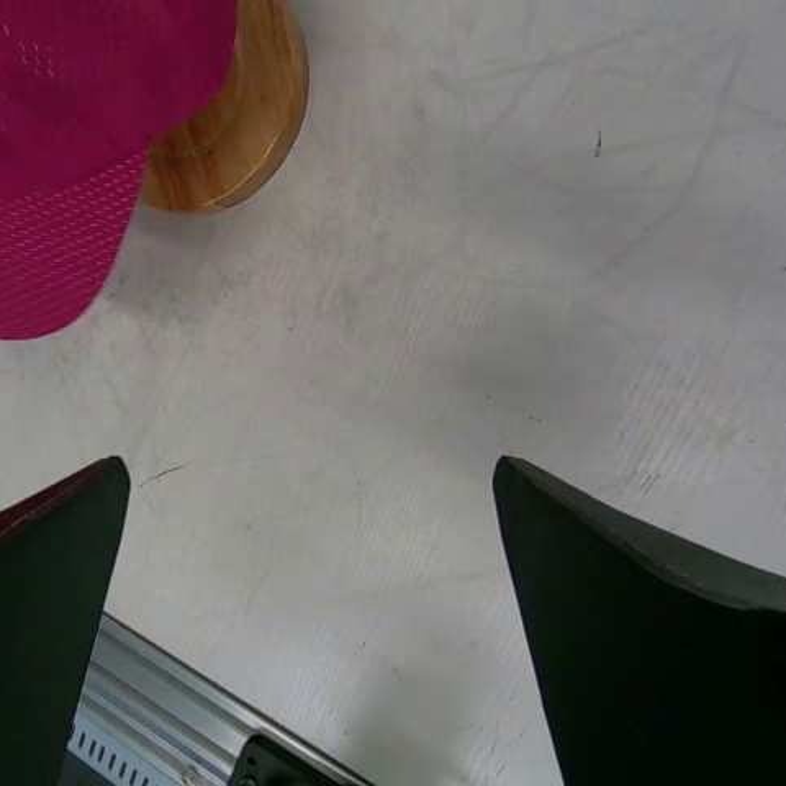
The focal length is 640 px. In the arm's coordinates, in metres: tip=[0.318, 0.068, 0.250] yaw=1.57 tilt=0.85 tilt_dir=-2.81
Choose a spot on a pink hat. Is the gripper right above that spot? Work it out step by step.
Pink hat: at (2, 131)
Going straight down, the gripper lands at: (457, 396)
Error right in the picture: about -0.150 m
Error up in the picture: about 0.113 m
Picture right, in the arm's axes = (cos(yaw), sin(yaw)) = (cos(1.57), sin(1.57)) = (0.001, 1.000)
Picture up, in the arm's axes = (-sin(yaw), cos(yaw)) = (-1.000, 0.001)
Move = error right * picture right + error up * picture up = -0.150 * (0.001, 1.000) + 0.113 * (-1.000, 0.001) = (-0.113, -0.150) m
Target = tip + move = (0.318, 0.068) + (-0.113, -0.150) = (0.205, -0.082) m
Length of the move = sqrt((-0.113)^2 + (-0.150)^2) = 0.188 m
Lined up (within 0.02 m)? 0.188 >= 0.02, so no
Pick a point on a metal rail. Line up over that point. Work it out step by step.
Metal rail: at (166, 721)
Going straight down, the gripper lands at: (457, 396)
Error right in the picture: about -0.213 m
Error up in the picture: about -0.254 m
Picture right, in the arm's axes = (cos(yaw), sin(yaw)) = (cos(1.57), sin(1.57)) = (0.001, 1.000)
Picture up, in the arm's axes = (-sin(yaw), cos(yaw)) = (-1.000, 0.001)
Move = error right * picture right + error up * picture up = -0.213 * (0.001, 1.000) + (-0.254) * (-1.000, 0.001) = (0.254, -0.213) m
Target = tip + move = (0.318, 0.068) + (0.254, -0.213) = (0.572, -0.145) m
Length of the move = sqrt(0.254^2 + (-0.213)^2) = 0.331 m
Lined up already (within 0.02 m)? 0.331 >= 0.02, so no
